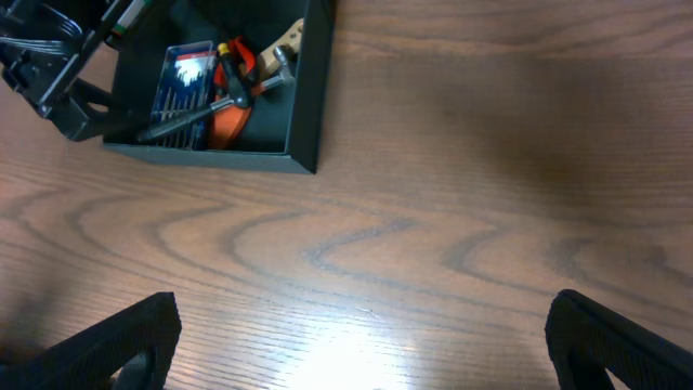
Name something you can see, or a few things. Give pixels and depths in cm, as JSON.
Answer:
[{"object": "container", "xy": [312, 98], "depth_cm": 34.8}]

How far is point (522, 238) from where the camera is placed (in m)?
0.324

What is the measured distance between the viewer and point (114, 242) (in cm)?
40.3

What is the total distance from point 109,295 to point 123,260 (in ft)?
0.135

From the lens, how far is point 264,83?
0.372m

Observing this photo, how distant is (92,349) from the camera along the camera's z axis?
0.063 metres

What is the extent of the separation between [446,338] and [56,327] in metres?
0.431

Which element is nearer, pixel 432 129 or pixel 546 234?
pixel 546 234

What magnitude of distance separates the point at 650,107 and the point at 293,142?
33.1cm

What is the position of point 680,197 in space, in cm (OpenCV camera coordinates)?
(29.7, 0.4, 30.6)

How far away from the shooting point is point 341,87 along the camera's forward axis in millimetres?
385

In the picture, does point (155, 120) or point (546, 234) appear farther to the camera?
point (155, 120)

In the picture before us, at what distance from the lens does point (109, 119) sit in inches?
11.48

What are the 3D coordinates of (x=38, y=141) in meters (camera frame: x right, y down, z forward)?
(-0.395, -0.068, 0.450)

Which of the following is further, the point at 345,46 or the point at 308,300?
the point at 345,46

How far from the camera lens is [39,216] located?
429mm

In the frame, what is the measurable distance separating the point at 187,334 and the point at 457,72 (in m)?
0.393

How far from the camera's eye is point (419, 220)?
0.344 metres
